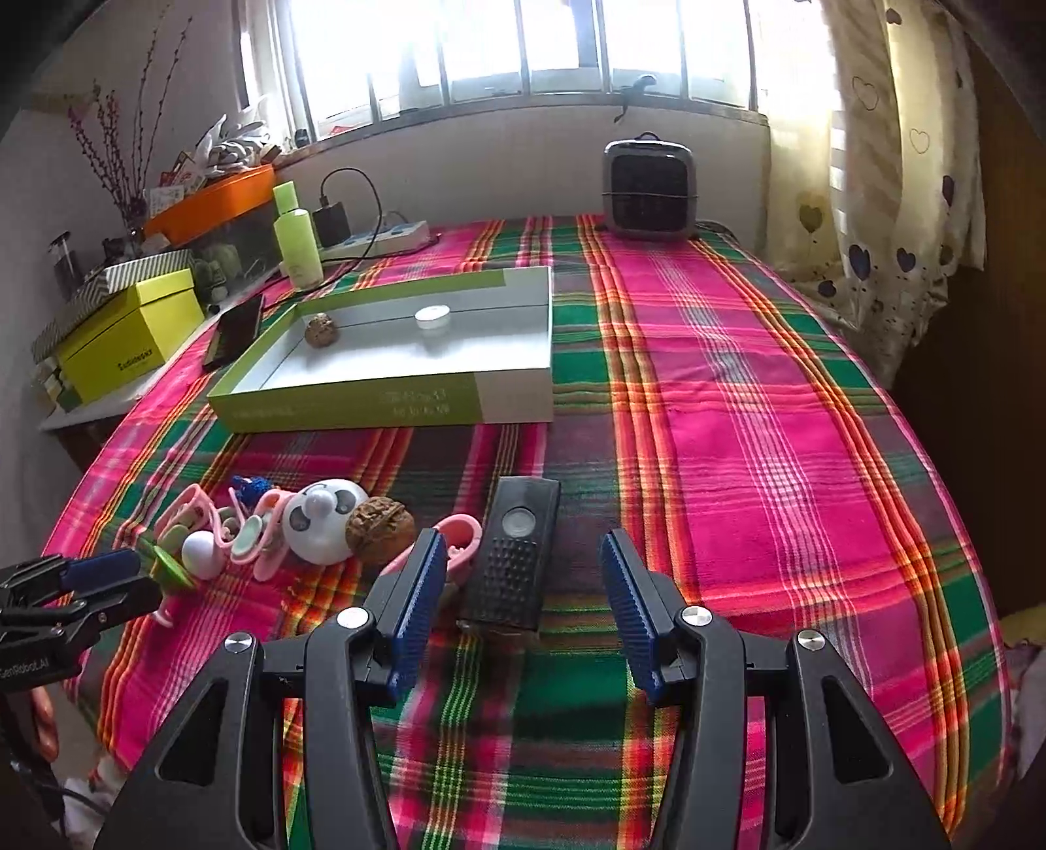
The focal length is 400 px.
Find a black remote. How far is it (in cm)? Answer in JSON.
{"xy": [506, 582], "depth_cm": 13.1}
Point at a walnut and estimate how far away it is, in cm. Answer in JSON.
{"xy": [379, 526], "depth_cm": 15.4}
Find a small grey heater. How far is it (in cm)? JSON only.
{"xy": [648, 175], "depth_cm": 39.0}
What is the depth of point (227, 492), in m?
0.205
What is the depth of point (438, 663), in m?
0.129
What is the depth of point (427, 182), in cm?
60.8
